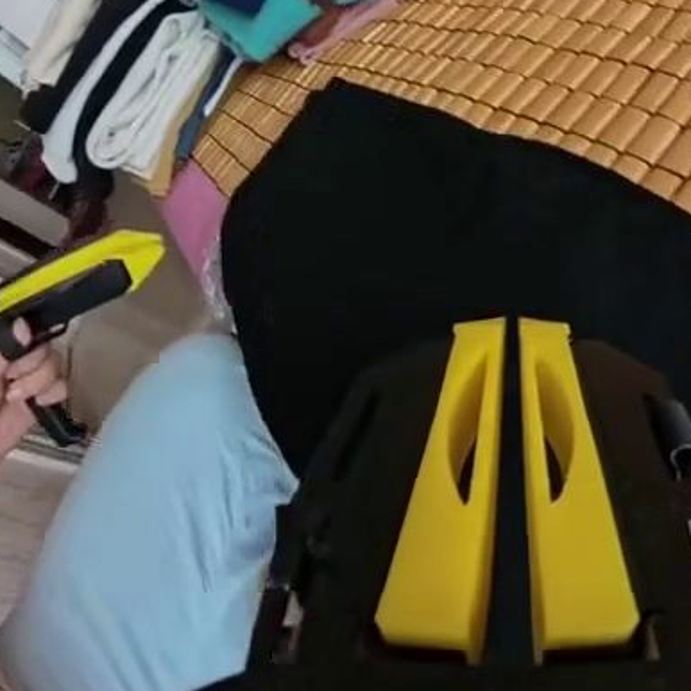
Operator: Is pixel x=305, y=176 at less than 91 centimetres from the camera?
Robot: yes
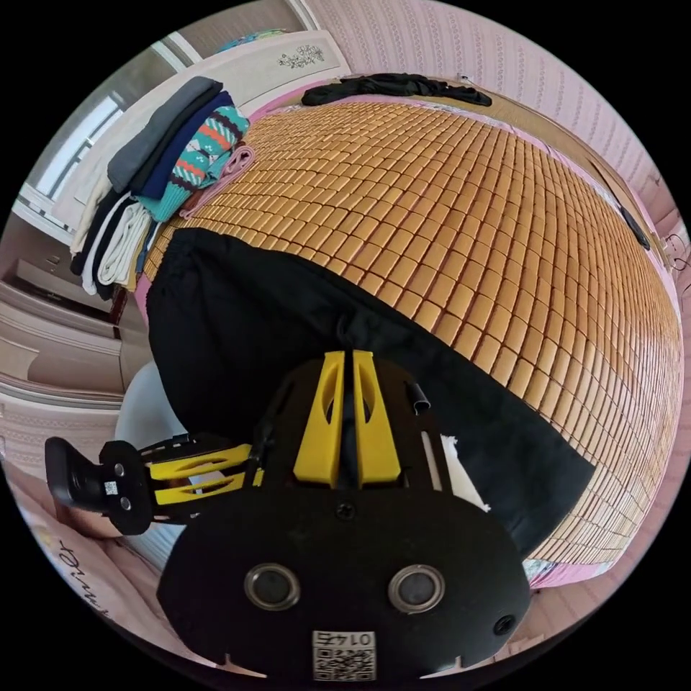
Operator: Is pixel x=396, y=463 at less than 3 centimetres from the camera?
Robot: no
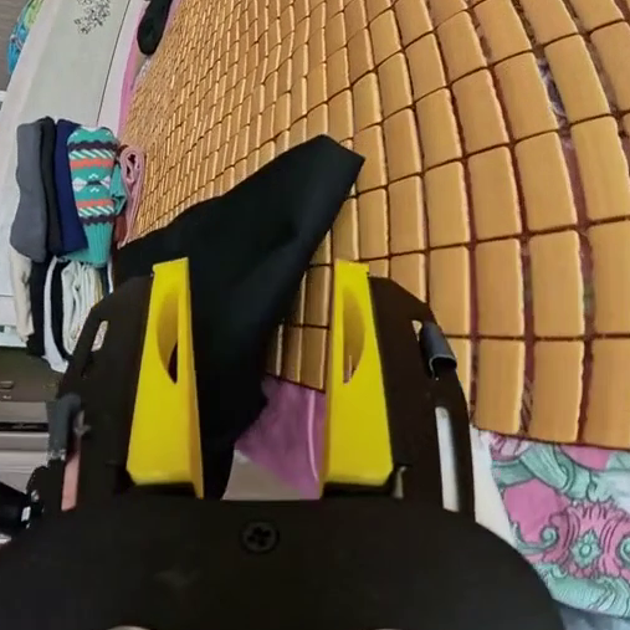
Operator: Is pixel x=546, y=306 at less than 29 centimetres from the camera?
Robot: yes
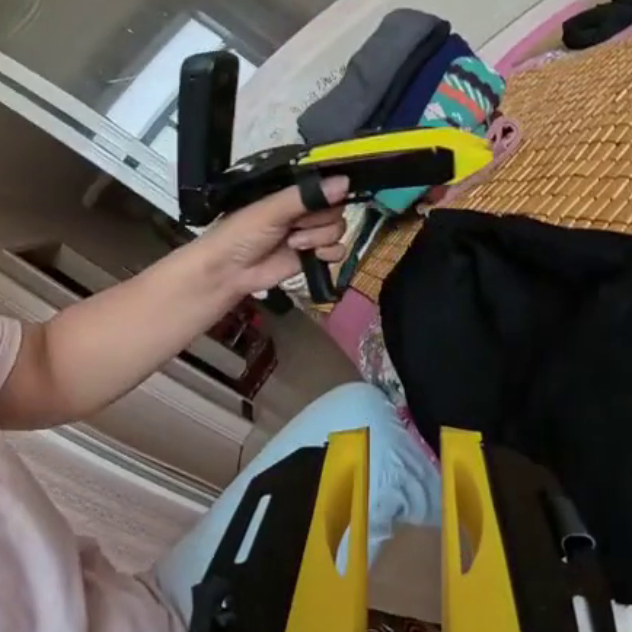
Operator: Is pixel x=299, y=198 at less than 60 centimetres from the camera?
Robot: yes
